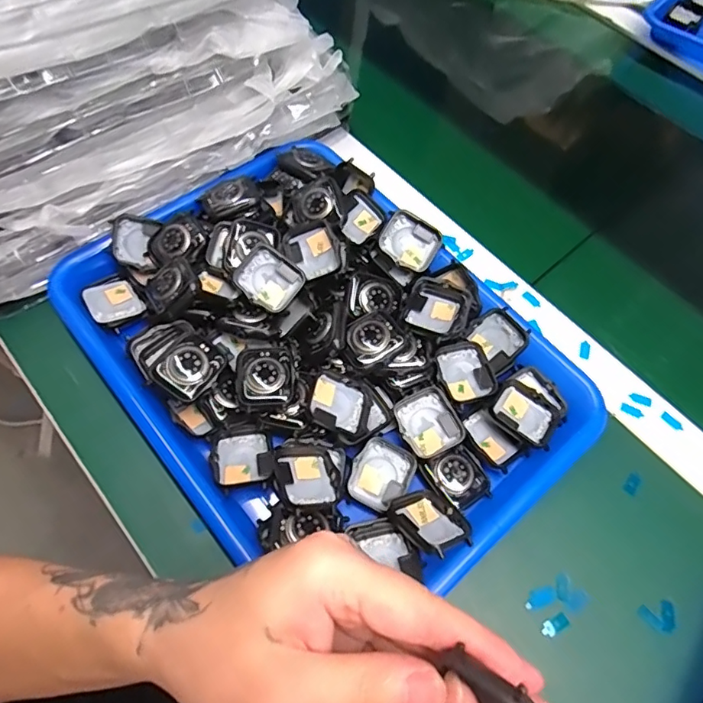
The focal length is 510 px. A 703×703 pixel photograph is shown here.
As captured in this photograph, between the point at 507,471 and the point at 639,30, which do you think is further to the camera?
the point at 639,30

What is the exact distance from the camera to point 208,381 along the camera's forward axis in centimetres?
32.1

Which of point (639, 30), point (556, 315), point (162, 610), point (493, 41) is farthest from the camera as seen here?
point (493, 41)

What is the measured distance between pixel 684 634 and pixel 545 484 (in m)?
0.12

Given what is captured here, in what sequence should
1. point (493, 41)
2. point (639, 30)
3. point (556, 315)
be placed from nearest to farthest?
point (556, 315) → point (639, 30) → point (493, 41)

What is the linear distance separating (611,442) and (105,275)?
1.258 ft

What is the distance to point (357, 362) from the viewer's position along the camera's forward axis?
1.105 feet

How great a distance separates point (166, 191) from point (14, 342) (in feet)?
0.51

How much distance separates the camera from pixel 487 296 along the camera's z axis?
367 mm

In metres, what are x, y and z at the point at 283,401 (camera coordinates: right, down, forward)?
(-0.042, 0.031, 0.321)

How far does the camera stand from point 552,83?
32.48 inches

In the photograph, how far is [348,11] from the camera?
0.86m

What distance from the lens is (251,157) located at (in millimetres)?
405

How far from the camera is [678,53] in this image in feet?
1.89

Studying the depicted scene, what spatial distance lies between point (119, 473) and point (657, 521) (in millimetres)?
350

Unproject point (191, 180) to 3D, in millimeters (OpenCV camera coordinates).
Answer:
(-122, -130, 389)

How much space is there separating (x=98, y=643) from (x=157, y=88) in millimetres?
333

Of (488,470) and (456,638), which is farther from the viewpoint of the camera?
(488,470)

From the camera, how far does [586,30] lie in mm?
764

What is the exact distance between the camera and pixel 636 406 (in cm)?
37.1

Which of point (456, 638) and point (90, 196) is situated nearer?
point (456, 638)

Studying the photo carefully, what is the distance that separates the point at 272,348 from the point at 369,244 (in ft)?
0.36

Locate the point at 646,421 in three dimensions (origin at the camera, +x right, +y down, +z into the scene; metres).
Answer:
(0.211, 0.050, 0.367)
